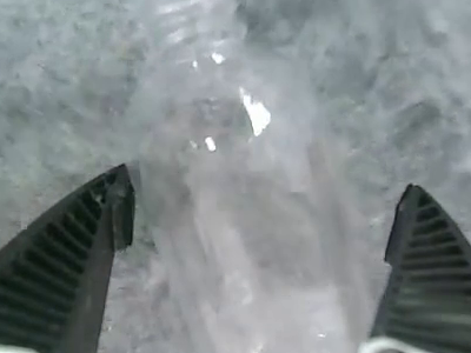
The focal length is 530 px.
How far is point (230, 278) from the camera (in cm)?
15.4
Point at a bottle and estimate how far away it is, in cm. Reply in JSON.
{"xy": [246, 224], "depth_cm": 15.0}
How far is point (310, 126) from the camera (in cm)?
14.4
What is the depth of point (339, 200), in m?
0.151
